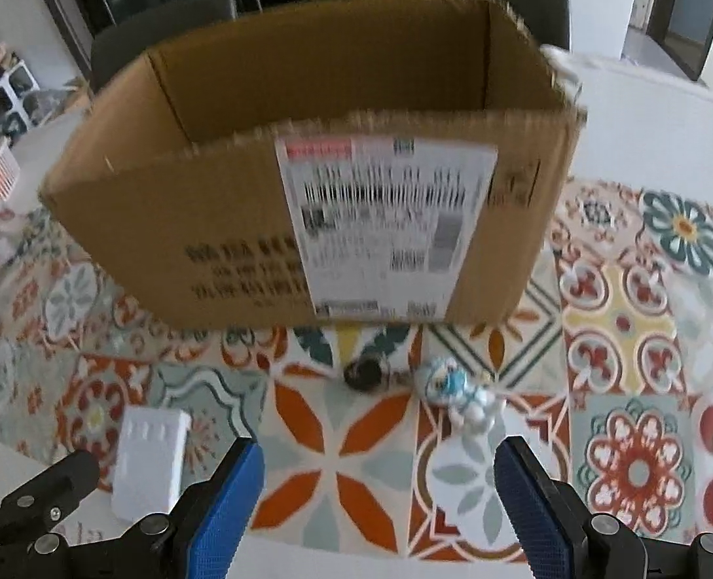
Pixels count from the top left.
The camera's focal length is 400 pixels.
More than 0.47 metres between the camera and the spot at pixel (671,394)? no
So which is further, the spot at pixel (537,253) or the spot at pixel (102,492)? the spot at pixel (102,492)
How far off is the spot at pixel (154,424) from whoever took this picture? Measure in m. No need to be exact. 0.22 metres
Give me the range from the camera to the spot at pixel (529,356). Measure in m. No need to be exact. 0.23 metres
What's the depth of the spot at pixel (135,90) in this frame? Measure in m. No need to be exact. 0.22 metres
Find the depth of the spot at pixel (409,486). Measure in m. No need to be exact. 0.20 metres
